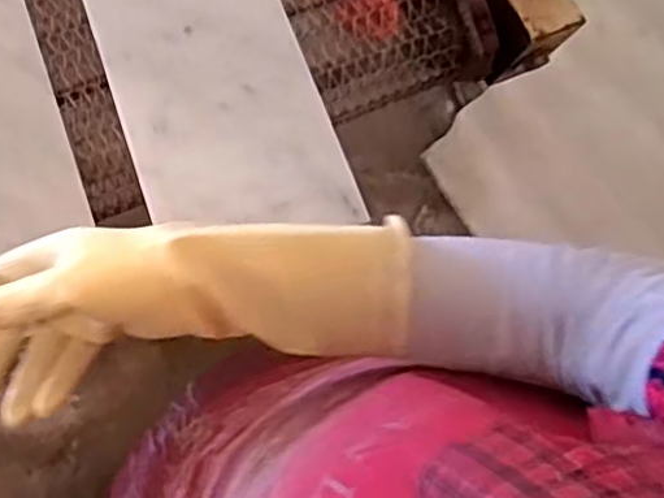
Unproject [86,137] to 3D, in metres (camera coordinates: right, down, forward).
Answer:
(-0.196, -0.087, 0.581)

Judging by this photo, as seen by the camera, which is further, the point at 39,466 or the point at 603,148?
the point at 603,148

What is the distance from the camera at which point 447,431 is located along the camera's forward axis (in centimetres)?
32.6

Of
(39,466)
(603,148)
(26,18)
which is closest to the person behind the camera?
(26,18)

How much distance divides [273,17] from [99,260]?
29.9cm

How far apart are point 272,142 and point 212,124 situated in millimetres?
49

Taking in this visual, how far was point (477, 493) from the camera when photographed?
282mm

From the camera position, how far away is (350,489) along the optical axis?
0.344 m

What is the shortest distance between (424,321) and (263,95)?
25.3 cm

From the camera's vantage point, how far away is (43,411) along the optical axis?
0.435m

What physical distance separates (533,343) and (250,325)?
0.137 m

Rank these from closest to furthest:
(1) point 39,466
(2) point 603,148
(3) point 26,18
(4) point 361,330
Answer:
1. (4) point 361,330
2. (3) point 26,18
3. (1) point 39,466
4. (2) point 603,148

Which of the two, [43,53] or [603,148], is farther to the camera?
[603,148]

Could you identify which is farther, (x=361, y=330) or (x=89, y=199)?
(x=89, y=199)

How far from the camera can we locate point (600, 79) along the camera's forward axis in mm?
1504

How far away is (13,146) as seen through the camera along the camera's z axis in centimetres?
54.7

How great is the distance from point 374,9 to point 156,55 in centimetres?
19.6

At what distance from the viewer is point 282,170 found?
0.582m

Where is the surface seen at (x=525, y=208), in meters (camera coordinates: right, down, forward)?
(0.308, -0.078, 1.383)

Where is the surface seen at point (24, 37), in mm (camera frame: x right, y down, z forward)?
(-245, -168, 559)

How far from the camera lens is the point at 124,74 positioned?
1.882 ft

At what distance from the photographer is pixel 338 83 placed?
2.139 feet
